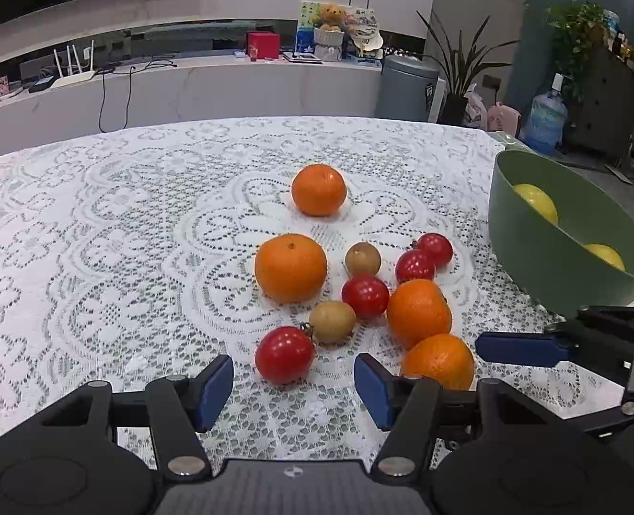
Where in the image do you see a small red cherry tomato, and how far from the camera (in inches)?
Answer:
(285,354), 7.1 inches
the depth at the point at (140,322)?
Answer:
8.3 inches
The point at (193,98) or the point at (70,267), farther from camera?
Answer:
The point at (193,98)
